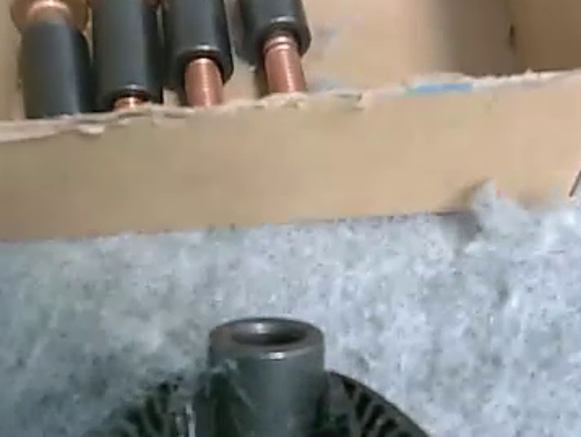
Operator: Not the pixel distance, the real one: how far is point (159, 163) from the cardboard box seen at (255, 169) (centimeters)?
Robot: 2.0 cm
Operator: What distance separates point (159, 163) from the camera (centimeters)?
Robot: 15.3 cm
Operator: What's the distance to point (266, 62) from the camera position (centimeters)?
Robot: 19.4 cm
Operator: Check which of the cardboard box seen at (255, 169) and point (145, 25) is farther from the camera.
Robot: Point (145, 25)
